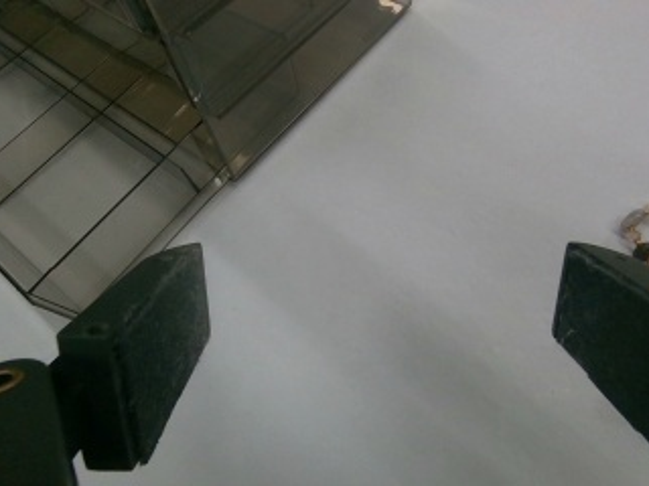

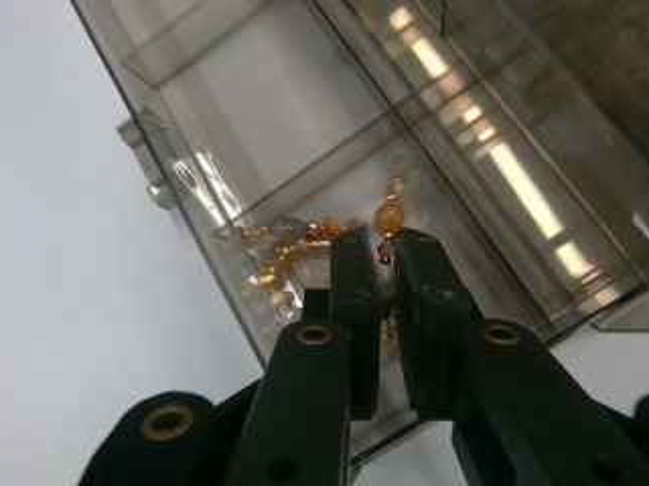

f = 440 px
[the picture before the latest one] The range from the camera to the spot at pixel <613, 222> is 16 cm.
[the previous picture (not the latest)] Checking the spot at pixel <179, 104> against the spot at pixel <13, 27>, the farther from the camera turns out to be the spot at pixel <13, 27>.
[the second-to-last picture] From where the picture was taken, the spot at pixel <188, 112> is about 21 cm away.
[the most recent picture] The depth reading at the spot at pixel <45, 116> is 18 cm.
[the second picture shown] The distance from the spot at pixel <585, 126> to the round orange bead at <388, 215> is 6 cm.
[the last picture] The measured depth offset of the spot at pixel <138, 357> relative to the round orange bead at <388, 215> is 2 cm.
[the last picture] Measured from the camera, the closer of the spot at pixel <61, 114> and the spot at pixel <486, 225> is the spot at pixel <486, 225>.
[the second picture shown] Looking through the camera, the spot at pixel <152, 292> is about 16 cm away.
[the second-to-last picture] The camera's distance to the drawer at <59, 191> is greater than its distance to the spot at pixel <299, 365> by 4 cm.
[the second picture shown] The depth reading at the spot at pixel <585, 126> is 13 cm.
